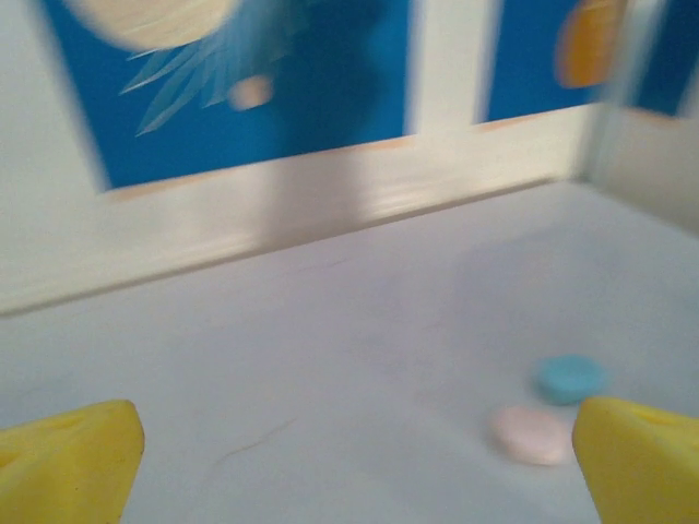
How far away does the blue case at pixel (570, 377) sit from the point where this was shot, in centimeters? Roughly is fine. 39 cm.
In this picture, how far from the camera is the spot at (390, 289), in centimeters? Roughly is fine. 54 cm.
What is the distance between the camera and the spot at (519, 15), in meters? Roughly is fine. 0.61 m.
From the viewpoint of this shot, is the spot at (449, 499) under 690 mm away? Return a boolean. True
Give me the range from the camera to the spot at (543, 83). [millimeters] 695 mm.
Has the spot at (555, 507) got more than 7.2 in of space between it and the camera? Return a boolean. True
